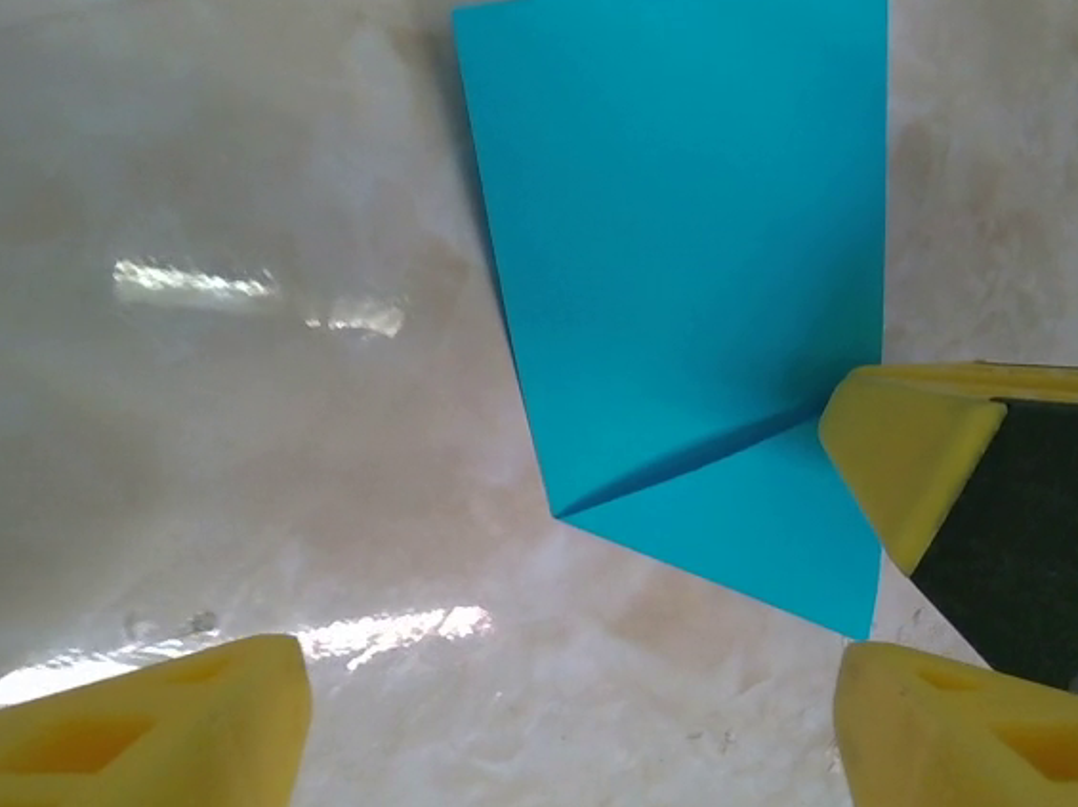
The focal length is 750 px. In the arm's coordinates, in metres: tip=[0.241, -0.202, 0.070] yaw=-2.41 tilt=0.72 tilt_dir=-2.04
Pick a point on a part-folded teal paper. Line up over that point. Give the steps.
Part-folded teal paper: pixel (680, 128)
Spot straight below the gripper: (374, 536)
Error right in the picture ≈ 0.060 m
Error up in the picture ≈ 0.075 m
Picture right, in the arm's axes = (cos(yaw), sin(yaw)) = (cos(-2.41), sin(-2.41)) = (-0.744, -0.668)
Picture up, in the arm's axes = (-sin(yaw), cos(yaw)) = (0.668, -0.744)
Move = error right × picture right + error up × picture up = 0.060 × (-0.744, -0.668) + 0.075 × (0.668, -0.744) = (0.005, -0.096) m
Target = tip + move = (0.241, -0.202) + (0.005, -0.096) = (0.246, -0.298) m
Length of the move = √(0.005² + (-0.096)²) = 0.096 m
Lined up before the move (within 0.02 m)? 0.096 ≥ 0.02, so no
